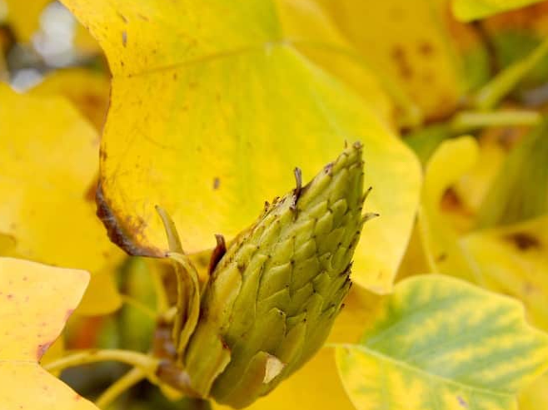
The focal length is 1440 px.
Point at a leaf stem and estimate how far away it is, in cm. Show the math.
Location: (104, 358)
Opposite edges: (42, 365), (157, 360)
Apparent size = √((157 − 42)² + (365 − 360)²) = 115 px
Actual size ≈ 2.5 cm
Depth = focal length × actual size ÷ apparent size = 1440 × 2.5 ÷ 115 = 31.3 cm
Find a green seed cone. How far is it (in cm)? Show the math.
Location: (278, 286)
Opposite edges: (211, 396), (361, 145)
Apparent size = √((361 − 211)² + (396 − 145)²) = 292 px
Actual size ≈ 5.7 cm
Depth = focal length × actual size ÷ apparent size = 1440 × 5.7 ÷ 292 = 28.1 cm
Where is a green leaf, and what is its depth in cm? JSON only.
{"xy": [445, 368], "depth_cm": 29.9}
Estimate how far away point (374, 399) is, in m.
0.291
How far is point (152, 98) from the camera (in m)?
0.309
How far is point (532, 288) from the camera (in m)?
0.373
